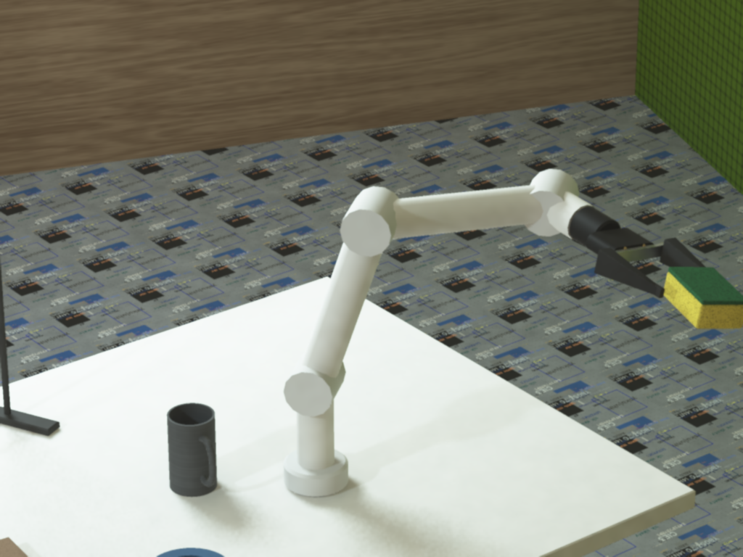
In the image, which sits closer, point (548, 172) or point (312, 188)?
point (548, 172)

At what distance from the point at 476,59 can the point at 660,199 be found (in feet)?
2.402

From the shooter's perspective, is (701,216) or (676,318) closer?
(676,318)

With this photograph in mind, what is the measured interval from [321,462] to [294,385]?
0.425 ft

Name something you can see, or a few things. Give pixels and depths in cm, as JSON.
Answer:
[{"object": "mug", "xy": [191, 449], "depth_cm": 373.2}]

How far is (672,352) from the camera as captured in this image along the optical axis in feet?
20.227

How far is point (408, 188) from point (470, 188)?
6.29 inches

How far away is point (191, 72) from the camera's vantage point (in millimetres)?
7093

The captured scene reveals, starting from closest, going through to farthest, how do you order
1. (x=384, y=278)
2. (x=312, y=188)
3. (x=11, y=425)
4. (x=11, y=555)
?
1. (x=11, y=555)
2. (x=11, y=425)
3. (x=384, y=278)
4. (x=312, y=188)

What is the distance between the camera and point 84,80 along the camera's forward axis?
7.009 meters

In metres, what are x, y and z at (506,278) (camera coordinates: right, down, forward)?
(0.321, -0.001, 6.510)

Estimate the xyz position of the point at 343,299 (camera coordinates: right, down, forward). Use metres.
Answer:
(-0.037, 0.028, 3.634)

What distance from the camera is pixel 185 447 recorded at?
3.732m

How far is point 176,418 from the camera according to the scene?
3773mm

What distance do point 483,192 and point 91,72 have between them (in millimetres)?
3475

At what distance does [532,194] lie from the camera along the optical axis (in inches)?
145.28

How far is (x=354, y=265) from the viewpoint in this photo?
3607 mm

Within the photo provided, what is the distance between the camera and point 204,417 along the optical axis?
377.6cm
